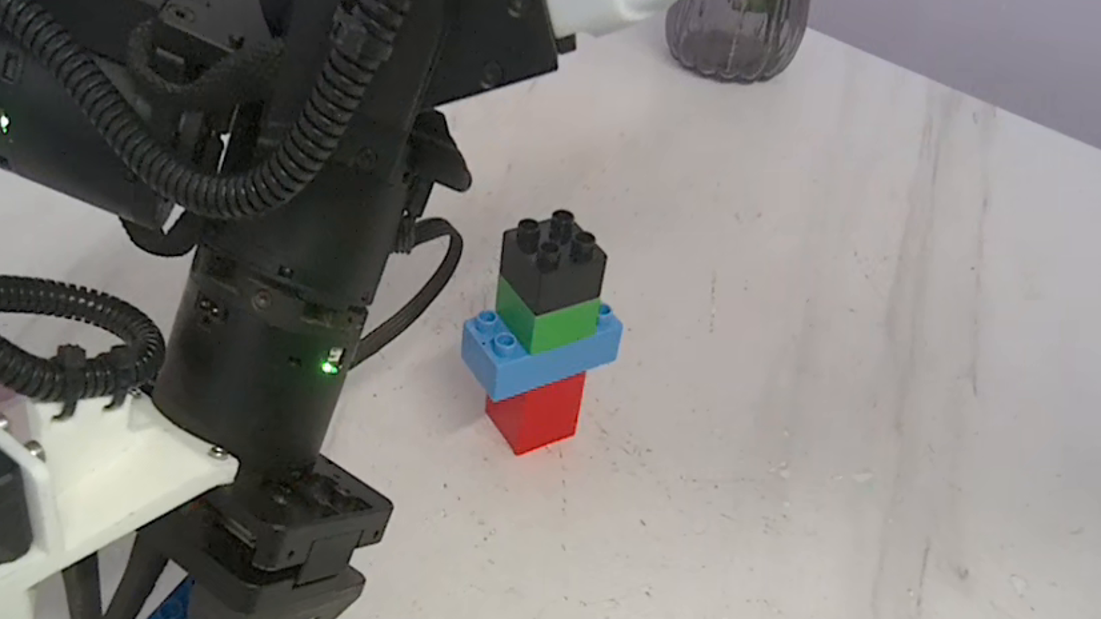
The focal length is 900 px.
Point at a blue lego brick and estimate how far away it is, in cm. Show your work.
Location: (509, 371)
Edge pixels: (463, 357), (617, 350)
Span in the image = √((617 − 463)² + (357 − 350)²) = 154 px
Physical span ≈ 6.7 cm
Distance from the camera = focal length × physical span ÷ span in the image = 900 × 6.7 ÷ 154 = 39.2 cm
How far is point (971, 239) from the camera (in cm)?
55.8
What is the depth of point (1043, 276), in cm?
53.5
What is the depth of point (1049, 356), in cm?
48.6
